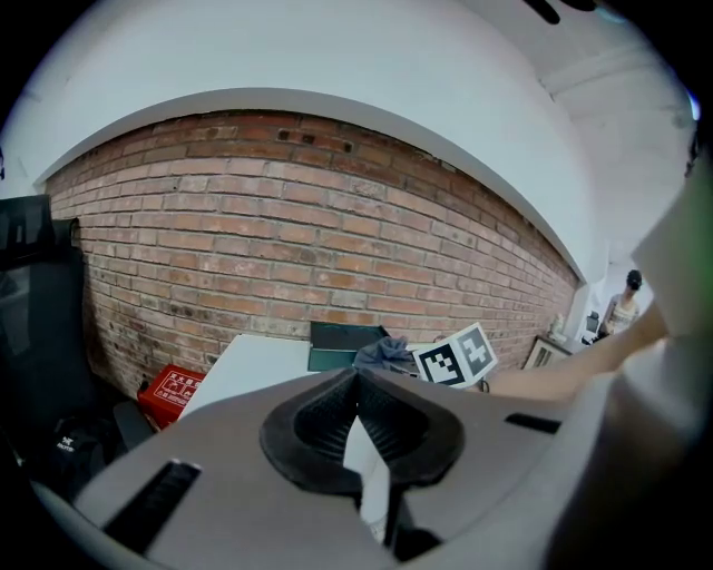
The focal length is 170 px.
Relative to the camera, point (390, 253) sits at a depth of 532 mm.
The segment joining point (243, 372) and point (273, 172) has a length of 545 mm.
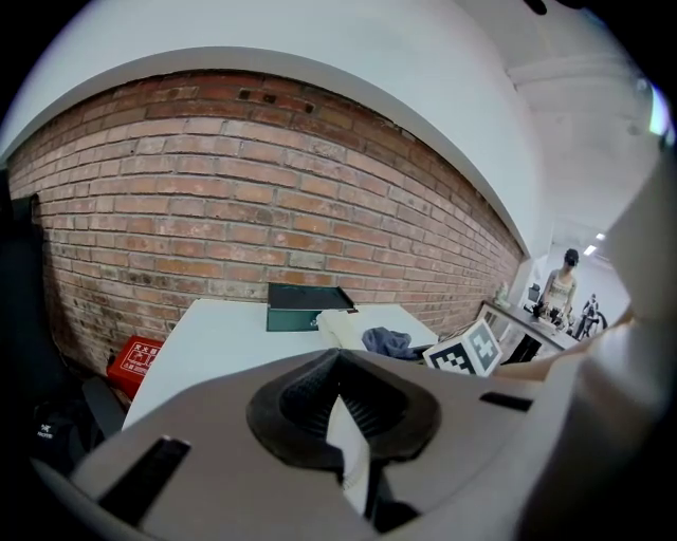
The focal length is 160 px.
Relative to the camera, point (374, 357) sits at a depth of 92 mm.
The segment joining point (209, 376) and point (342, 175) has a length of 606 mm.
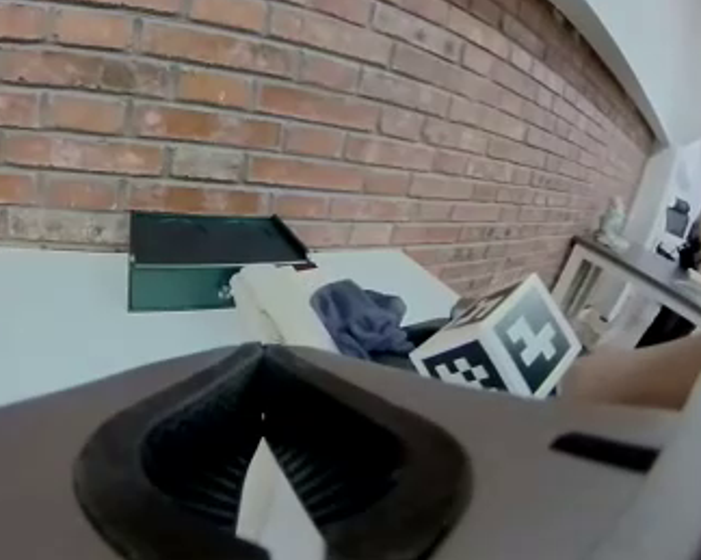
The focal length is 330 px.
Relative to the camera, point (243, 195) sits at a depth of 498 mm.
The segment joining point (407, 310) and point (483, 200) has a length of 474 mm.
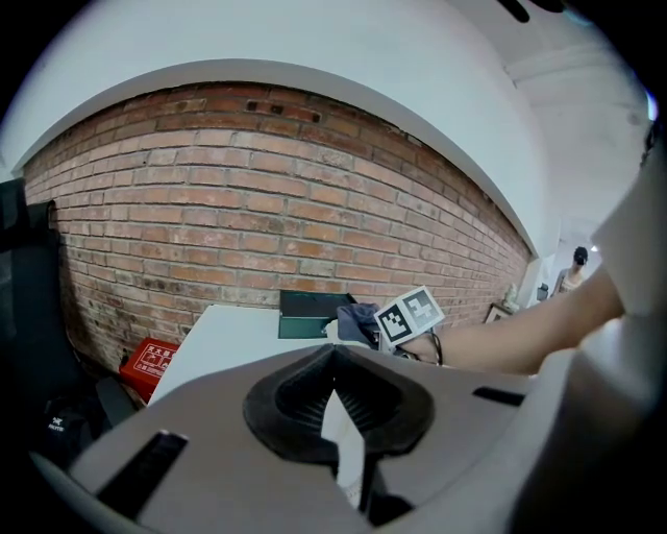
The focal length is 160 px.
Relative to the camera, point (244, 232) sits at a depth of 420 mm.
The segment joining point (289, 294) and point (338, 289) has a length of 173 mm.
